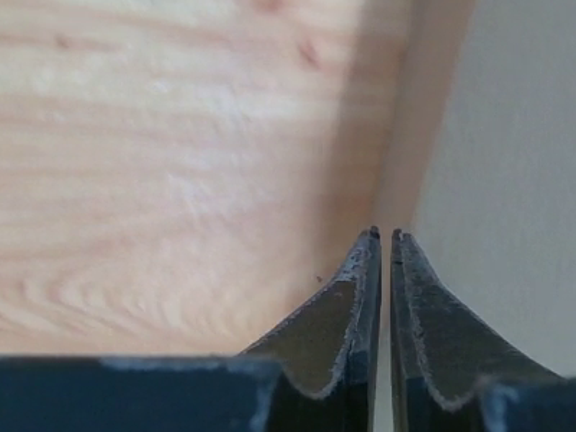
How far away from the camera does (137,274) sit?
0.723ft

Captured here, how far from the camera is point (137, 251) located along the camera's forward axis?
218mm

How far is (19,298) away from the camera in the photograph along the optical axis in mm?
225

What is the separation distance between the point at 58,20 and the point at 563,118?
0.512 ft

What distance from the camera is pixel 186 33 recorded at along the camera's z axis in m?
0.200

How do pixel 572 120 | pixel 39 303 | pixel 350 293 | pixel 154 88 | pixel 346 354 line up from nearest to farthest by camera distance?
pixel 346 354 → pixel 350 293 → pixel 572 120 → pixel 154 88 → pixel 39 303

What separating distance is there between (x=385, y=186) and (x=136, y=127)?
8.3 cm

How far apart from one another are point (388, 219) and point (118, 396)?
17.0cm

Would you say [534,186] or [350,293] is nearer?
[350,293]

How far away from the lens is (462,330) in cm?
8.7

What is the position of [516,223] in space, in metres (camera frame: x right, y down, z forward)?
(0.066, 0.003, 0.173)

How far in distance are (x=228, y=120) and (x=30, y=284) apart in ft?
0.281

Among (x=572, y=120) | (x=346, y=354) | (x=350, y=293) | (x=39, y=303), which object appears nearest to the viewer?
(x=346, y=354)

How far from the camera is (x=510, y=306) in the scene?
6.66 inches

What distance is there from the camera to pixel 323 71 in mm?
200

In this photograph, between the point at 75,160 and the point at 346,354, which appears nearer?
the point at 346,354

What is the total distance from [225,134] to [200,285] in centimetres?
5.2

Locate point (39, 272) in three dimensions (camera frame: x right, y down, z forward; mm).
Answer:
(-80, 18, 222)

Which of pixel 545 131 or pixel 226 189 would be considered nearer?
pixel 545 131

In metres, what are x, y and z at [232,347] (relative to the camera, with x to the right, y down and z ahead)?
(-0.018, 0.045, 0.225)

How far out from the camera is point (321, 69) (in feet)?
0.655

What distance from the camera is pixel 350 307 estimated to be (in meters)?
0.098

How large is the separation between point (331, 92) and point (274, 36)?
25 millimetres
